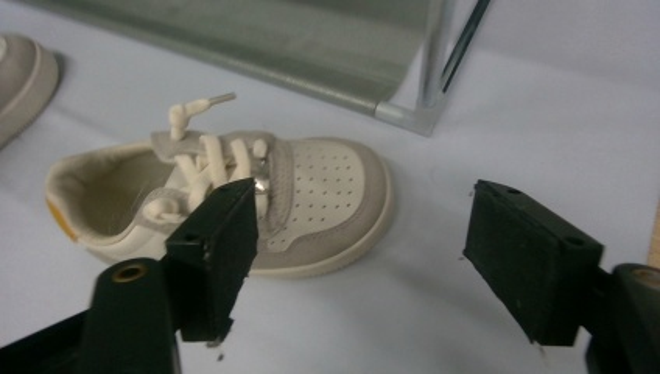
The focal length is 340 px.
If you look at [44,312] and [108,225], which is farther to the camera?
[44,312]

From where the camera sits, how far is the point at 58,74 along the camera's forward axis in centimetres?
28.7

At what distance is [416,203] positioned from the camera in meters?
0.189

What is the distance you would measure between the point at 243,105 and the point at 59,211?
0.420 ft

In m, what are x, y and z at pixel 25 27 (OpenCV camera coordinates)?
(-0.292, -0.153, 0.324)

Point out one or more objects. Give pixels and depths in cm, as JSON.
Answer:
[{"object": "two-level metal rack", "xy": [421, 108], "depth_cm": 18.6}]

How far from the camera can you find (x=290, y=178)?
6.21 inches

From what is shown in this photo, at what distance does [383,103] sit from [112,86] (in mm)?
220

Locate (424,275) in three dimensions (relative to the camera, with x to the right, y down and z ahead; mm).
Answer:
(49, 45, 173)

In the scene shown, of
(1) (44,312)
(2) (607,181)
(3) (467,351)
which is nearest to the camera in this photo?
(3) (467,351)

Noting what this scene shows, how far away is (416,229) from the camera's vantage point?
183 mm

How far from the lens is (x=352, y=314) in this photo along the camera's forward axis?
0.171 meters

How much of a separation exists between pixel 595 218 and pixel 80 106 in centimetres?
35.6

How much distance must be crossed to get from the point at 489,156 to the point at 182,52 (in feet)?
0.788

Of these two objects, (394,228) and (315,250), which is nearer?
(315,250)

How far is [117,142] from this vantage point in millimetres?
245

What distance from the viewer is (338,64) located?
23.7 centimetres

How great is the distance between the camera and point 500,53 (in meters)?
0.221
